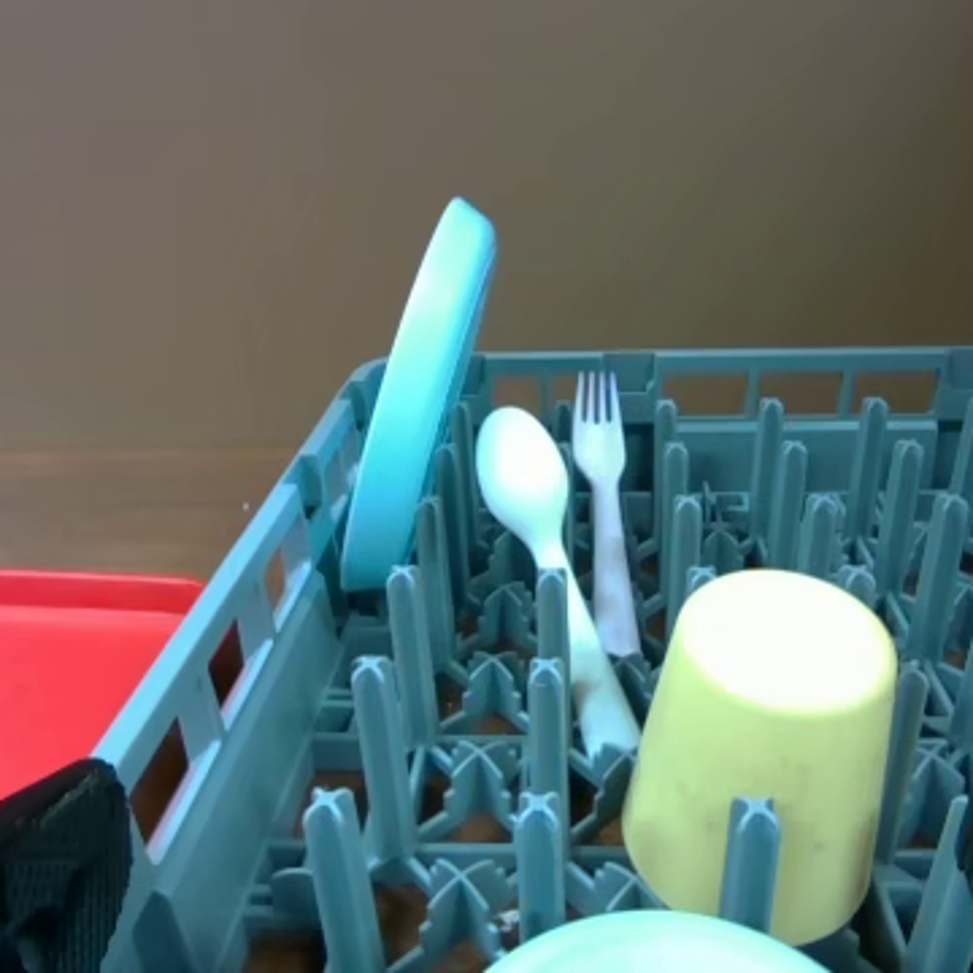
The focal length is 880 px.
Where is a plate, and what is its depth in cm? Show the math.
Pixel: (450, 293)
Endpoints: (353, 591), (476, 211)
Size in the image = sqrt((476 - 353)^2 + (591 - 211)^2) = 399 px
True size ≈ 15.7 cm
Distance from the camera = focal length * true size / size in the image = 880 * 15.7 / 399 = 34.6 cm
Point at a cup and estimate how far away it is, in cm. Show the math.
Pixel: (766, 728)
Endpoints: (646, 721), (882, 780)
Size in the image = sqrt((882 - 646)^2 + (780 - 721)^2) = 243 px
True size ≈ 6.3 cm
Distance from the camera = focal length * true size / size in the image = 880 * 6.3 / 243 = 22.8 cm
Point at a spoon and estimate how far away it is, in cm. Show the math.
Pixel: (520, 468)
Endpoints: (499, 408), (611, 744)
Size in the image = sqrt((611 - 499)^2 + (744 - 408)^2) = 354 px
True size ≈ 13.4 cm
Distance from the camera = focal length * true size / size in the image = 880 * 13.4 / 354 = 33.3 cm
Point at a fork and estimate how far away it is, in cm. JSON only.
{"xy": [598, 441], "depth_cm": 41.3}
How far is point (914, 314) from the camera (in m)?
0.583
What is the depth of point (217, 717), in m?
0.273
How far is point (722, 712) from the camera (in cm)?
21.9
